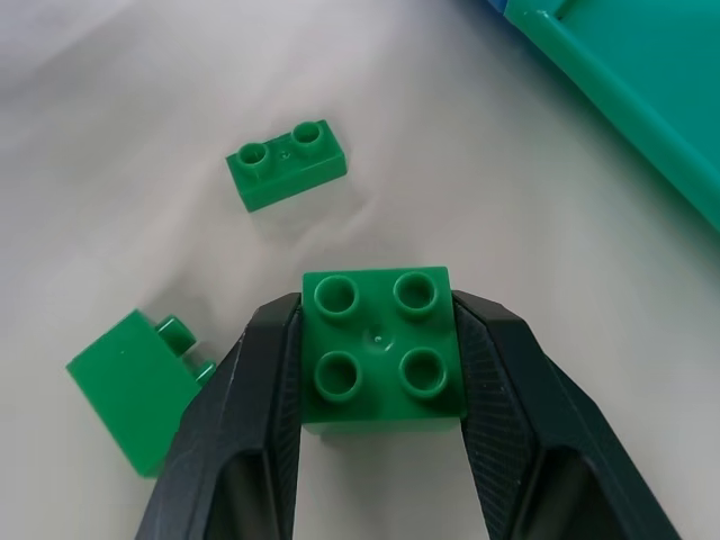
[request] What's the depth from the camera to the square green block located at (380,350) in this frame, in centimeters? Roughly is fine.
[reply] Its depth is about 9 centimeters.
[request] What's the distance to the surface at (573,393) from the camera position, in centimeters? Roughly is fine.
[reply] 6 centimeters, roughly.
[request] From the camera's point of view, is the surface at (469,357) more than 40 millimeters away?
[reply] Yes.
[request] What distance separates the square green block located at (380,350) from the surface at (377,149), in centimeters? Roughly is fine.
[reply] Somewhere around 9 centimeters.
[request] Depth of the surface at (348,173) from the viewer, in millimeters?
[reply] I'd estimate 146 millimeters.
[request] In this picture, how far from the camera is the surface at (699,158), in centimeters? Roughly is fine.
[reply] Maybe 10 centimeters.
